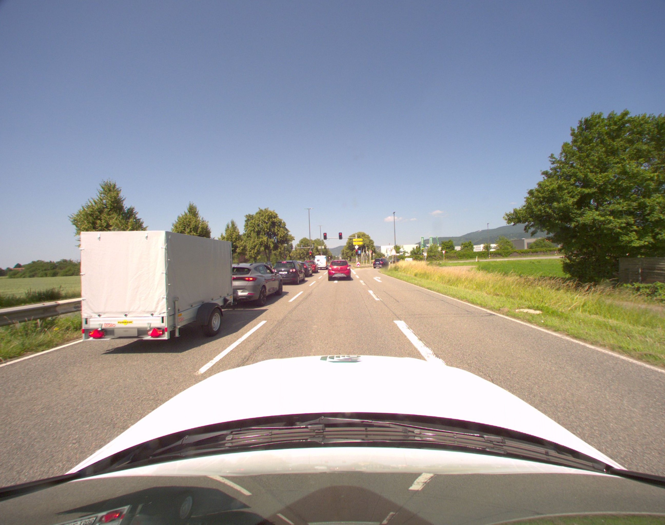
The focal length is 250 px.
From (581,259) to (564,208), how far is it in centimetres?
464

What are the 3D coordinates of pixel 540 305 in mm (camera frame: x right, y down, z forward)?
(5728, 1239, 7000)

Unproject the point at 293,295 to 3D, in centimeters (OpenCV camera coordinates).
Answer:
(-194, 150, 1100)

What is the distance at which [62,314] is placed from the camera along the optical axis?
5.54 metres

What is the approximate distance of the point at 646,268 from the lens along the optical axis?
38.7ft

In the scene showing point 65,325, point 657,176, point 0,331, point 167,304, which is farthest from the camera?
point 657,176

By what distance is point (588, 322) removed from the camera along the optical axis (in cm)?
546

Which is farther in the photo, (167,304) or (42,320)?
(42,320)

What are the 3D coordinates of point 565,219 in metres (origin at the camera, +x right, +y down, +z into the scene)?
(12.22, -2.19, 13.31)

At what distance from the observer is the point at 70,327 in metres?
5.73

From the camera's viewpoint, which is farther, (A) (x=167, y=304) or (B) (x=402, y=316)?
(B) (x=402, y=316)

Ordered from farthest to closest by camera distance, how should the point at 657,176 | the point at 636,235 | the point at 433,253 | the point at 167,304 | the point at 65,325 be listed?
the point at 433,253
the point at 657,176
the point at 636,235
the point at 65,325
the point at 167,304

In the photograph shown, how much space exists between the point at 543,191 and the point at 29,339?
19394 mm

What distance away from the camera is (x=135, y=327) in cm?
418

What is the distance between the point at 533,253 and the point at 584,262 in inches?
2704

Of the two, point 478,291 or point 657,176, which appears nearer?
point 478,291

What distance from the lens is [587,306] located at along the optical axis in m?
7.36

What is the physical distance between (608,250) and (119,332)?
797 inches

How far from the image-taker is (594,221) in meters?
12.0

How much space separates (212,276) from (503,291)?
1096 cm

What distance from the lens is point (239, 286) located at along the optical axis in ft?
26.0

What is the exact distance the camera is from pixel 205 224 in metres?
35.6

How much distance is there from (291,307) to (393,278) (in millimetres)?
13334
